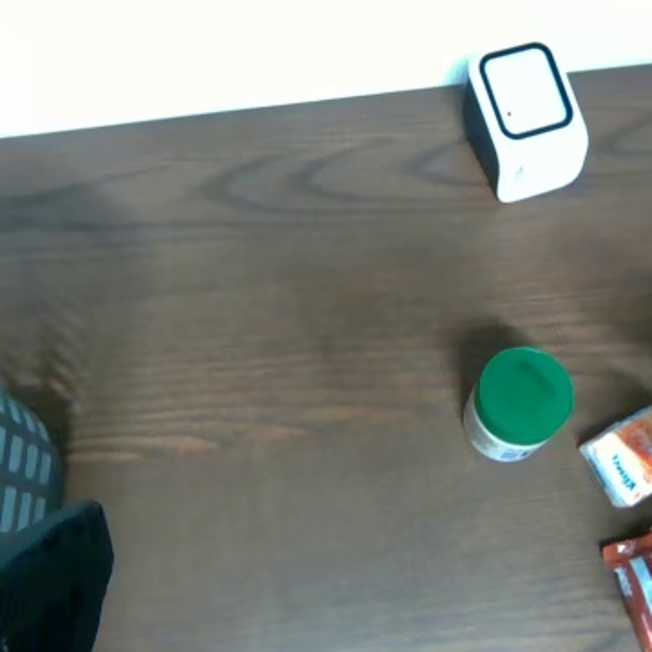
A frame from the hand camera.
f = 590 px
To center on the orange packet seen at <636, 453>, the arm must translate right.
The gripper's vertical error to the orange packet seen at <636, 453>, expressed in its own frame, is 20.9 centimetres down.
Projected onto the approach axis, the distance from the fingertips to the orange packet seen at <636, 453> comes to 28.5 centimetres.
